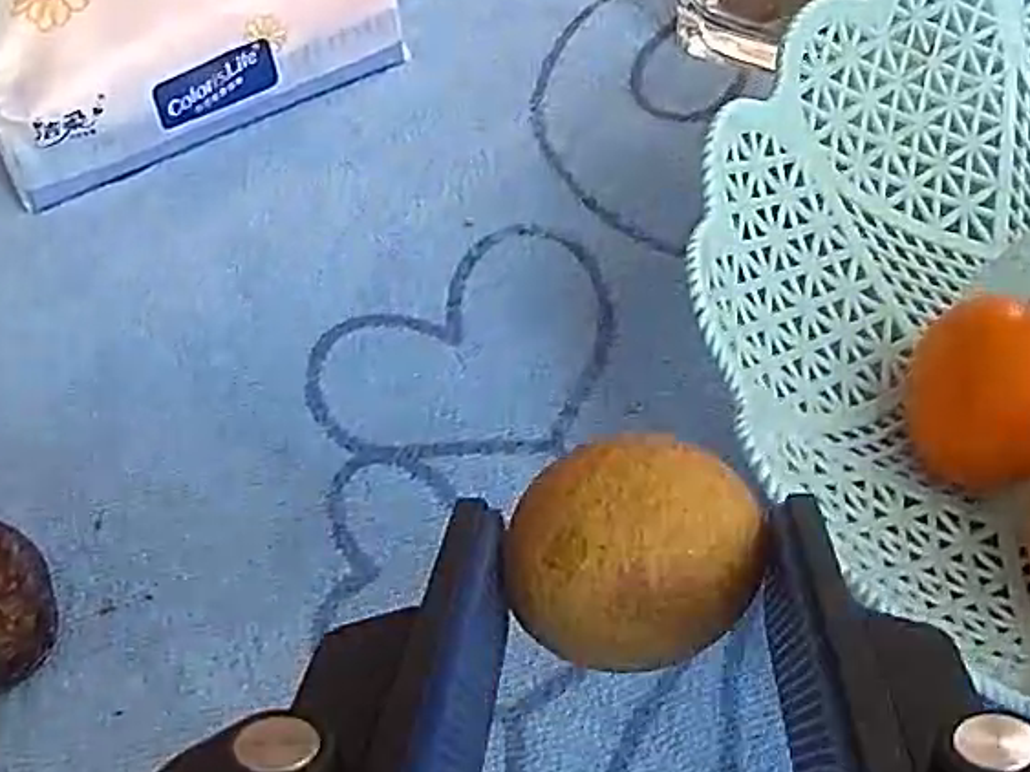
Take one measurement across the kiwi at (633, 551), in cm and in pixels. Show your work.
Actual size ~ 2.6 cm
Opposite edges: (633, 434), (633, 672)
Size in the image = 672 - 434 = 238 px
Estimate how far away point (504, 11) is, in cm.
36.0
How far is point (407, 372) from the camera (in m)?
0.25
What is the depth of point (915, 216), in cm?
27.3
